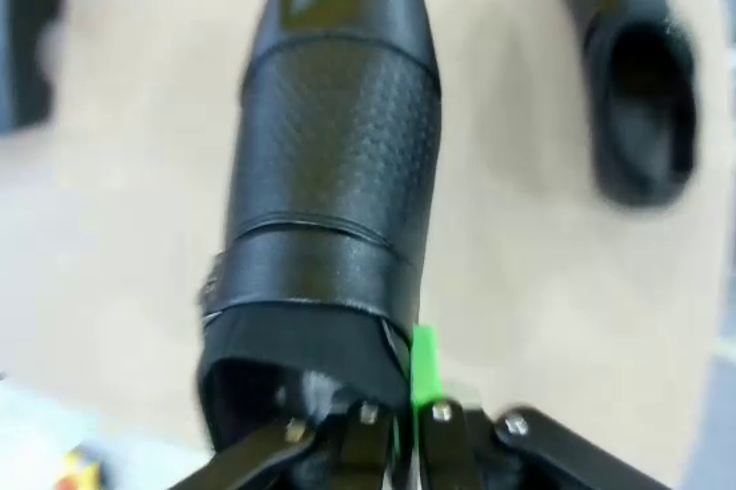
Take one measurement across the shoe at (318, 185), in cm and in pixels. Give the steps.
Physical span: about 6.5 cm
Edges: (233, 175), (430, 198)
Span in the image = sqrt((430 - 233)^2 + (198 - 175)^2) = 198 px
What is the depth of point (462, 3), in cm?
35.1
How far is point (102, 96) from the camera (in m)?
0.425
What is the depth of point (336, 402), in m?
0.115
